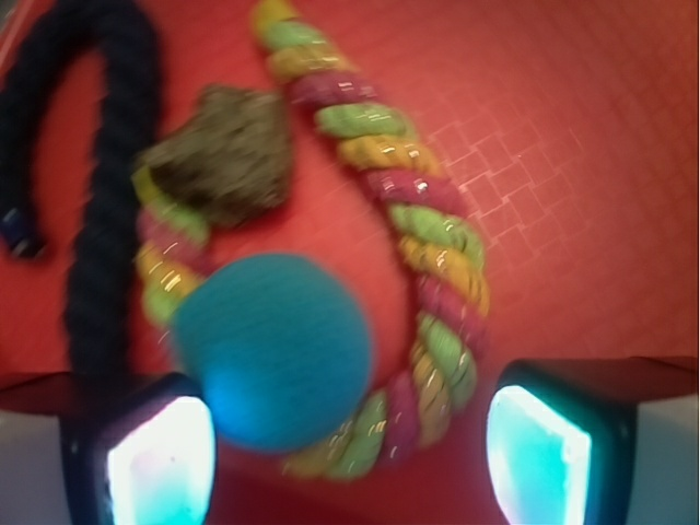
Operator: How much distance separates the camera from the spot at [603, 57]?
A) 16.0 cm
B) 9.7 cm
Robot: B) 9.7 cm
Operator: How far is the spot at [443, 327] from where the picture was taken?
A) 9.1 cm
B) 5.4 cm
Robot: A) 9.1 cm
Operator: What is the Euclidean distance between the spot at [603, 57] and the spot at [411, 308]?
A) 14.5 cm
B) 9.4 cm
Robot: B) 9.4 cm
Operator: Camera-to-spot at [98, 166] range?
A) 16.5 cm
B) 9.9 cm
C) 27.7 cm
D) 46.4 cm
Robot: B) 9.9 cm
Operator: What's the distance from my viewpoint to the spot at [27, 85]?
A) 6.7 cm
B) 10.7 cm
Robot: B) 10.7 cm
Operator: What distance is the spot at [338, 104] from the camera at?
A) 9.2 cm
B) 14.0 cm
Robot: A) 9.2 cm
Operator: Say the depth of the spot at [306, 469].
A) 4.7 cm
B) 2.4 cm
C) 1.2 cm
D) 9.3 cm
Robot: D) 9.3 cm
